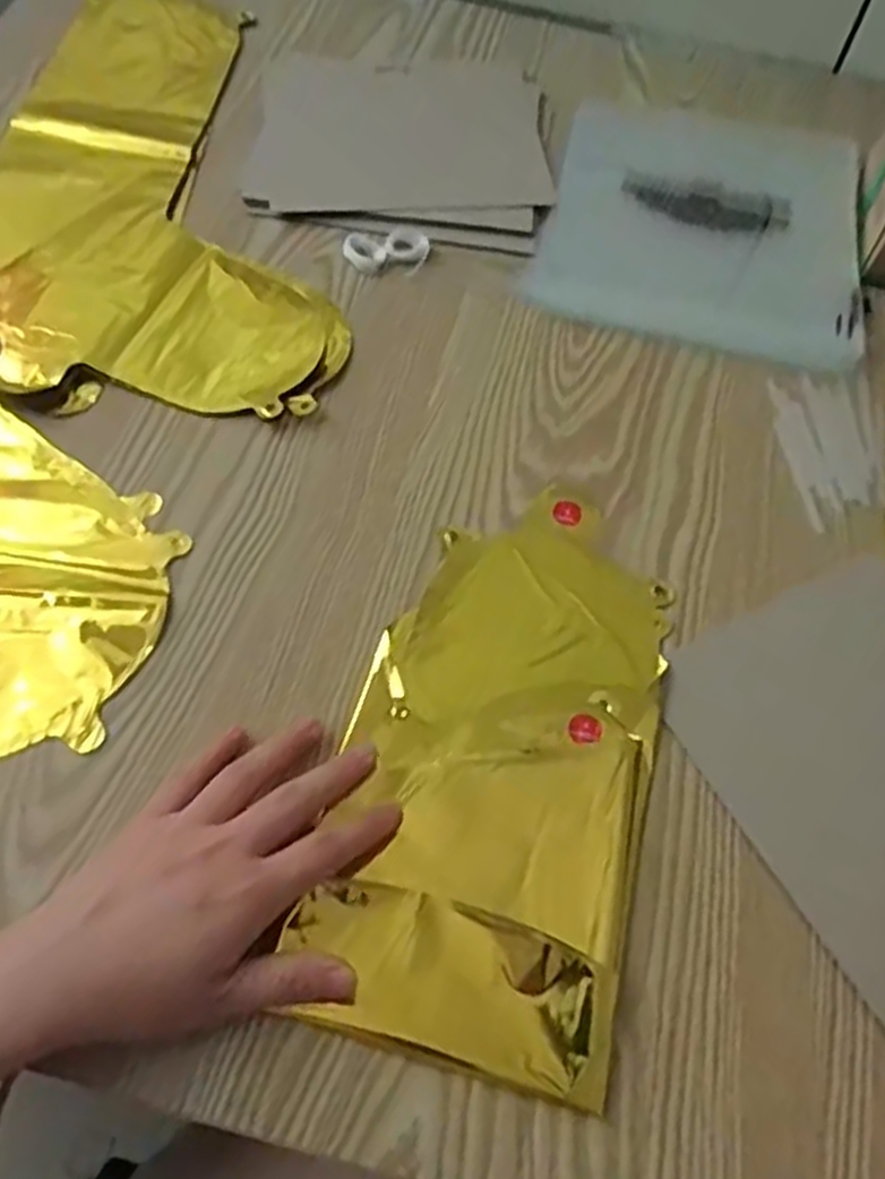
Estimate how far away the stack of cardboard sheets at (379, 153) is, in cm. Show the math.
Endpoints: (254, 141), (555, 187)
Actual size: about 21.3 cm
Size in the image = sqrt((555 - 254)^2 + (187 - 141)^2) = 304 px
Focal length: about 860 px
Depth = focal length * actual size / size in the image = 860 * 21.3 / 304 = 60.3 cm
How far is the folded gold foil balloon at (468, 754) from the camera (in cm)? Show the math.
Endpoints: (586, 505), (416, 1051)
Actual size: about 26.2 cm
Size in the image = sqrt((586 - 416)^2 + (1051 - 505)^2) = 572 px
Depth = focal length * actual size / size in the image = 860 * 26.2 / 572 = 39.4 cm
